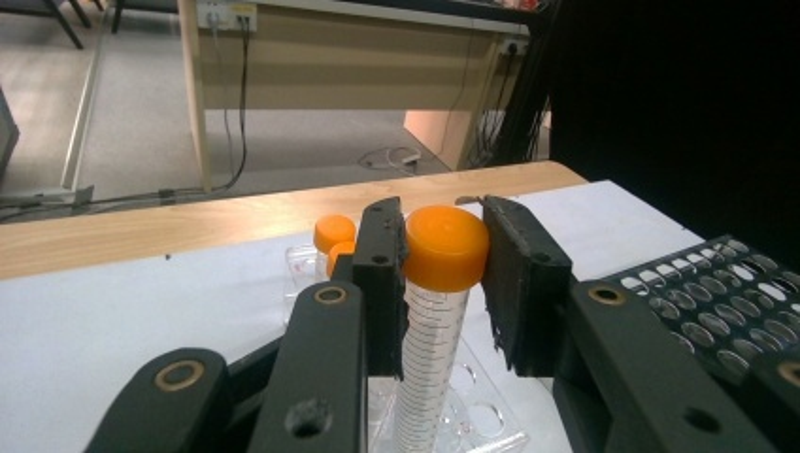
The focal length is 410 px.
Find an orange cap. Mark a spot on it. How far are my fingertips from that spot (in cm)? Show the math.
Where the fingertips would meet: at (435, 233), depth ≈ 11.2 cm
Orange cap: at (446, 231), depth ≈ 10.0 cm
Ahead = object depth − fingertip depth = 10.0 − 11.2 = -1.2 cm
Right of the fingertips ≈ 0.2 cm
Down from the fingertips ≈ -0.1 cm
Straight-line distance = √(ahead² + right² + down²) = √((-1.2)² + 0.2² + (-0.1)²) = 1.2 cm
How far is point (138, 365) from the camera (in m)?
0.255
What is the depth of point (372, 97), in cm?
160.8
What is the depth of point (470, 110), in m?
1.833
